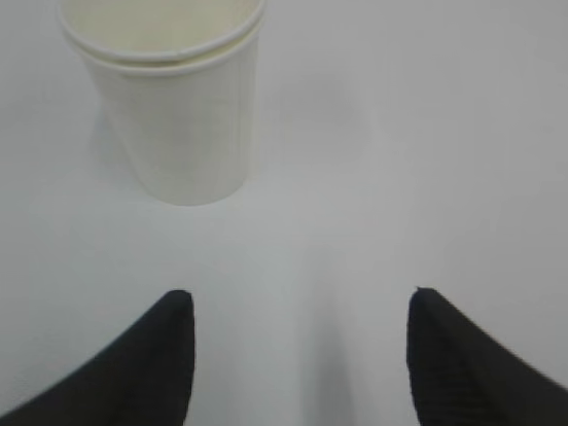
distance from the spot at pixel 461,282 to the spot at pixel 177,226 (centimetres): 12.0
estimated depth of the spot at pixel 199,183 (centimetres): 21.4
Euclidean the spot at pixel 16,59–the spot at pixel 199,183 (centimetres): 15.7
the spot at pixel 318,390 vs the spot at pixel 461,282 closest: spot at pixel 318,390
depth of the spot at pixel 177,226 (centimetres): 21.9
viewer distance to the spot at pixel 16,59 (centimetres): 28.9
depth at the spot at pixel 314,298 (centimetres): 19.8
